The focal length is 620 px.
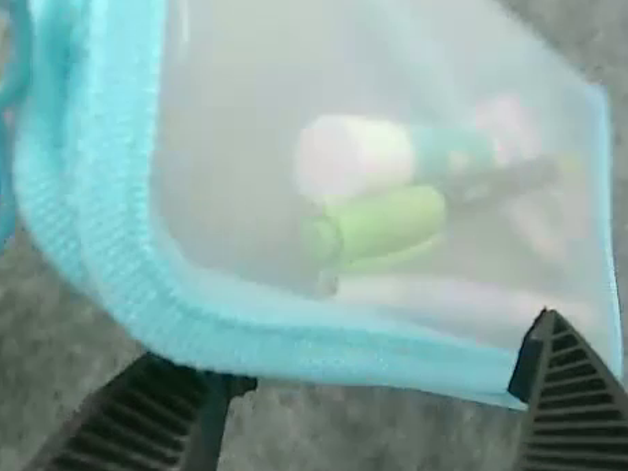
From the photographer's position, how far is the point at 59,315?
0.682ft

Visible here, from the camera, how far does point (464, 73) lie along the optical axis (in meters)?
0.258

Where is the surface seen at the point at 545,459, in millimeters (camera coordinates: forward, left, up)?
(87, -32, -31)

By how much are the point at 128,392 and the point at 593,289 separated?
0.209m

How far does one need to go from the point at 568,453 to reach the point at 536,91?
218mm

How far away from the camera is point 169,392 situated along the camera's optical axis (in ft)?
0.338

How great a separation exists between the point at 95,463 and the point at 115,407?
1.3cm

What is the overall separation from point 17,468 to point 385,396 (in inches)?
4.81

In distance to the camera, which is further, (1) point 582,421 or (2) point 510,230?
(2) point 510,230

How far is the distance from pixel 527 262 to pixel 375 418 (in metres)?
0.089

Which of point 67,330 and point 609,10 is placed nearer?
point 67,330

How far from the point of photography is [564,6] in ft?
0.947

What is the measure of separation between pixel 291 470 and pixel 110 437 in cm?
13.1

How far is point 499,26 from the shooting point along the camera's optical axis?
0.914 feet

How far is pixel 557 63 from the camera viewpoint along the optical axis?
0.280 m

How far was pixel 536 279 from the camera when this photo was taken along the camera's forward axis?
0.248 metres

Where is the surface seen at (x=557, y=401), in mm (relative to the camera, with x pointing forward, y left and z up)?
(99, -39, -26)

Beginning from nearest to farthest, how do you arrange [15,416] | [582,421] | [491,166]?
1. [582,421]
2. [15,416]
3. [491,166]

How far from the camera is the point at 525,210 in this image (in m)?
0.255

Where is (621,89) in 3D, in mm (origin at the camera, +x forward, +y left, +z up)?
(284, -141, 67)

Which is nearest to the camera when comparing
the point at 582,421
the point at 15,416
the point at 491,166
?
the point at 582,421

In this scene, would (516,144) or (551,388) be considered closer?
(551,388)

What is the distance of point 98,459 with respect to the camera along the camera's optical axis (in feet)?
0.285
